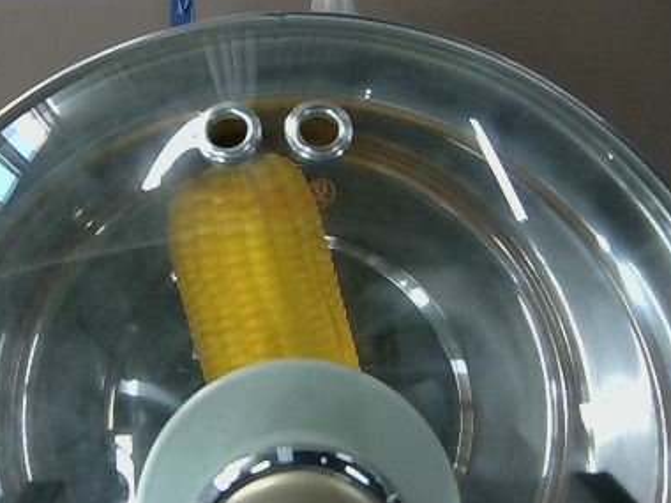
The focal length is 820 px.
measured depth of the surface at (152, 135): 223 millimeters
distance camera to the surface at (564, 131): 209 millimeters
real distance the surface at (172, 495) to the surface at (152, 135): 101 millimeters
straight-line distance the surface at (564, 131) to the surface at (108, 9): 211 millimeters
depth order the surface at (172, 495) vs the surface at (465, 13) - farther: the surface at (465, 13)
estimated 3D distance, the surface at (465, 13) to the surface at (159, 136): 173 millimeters
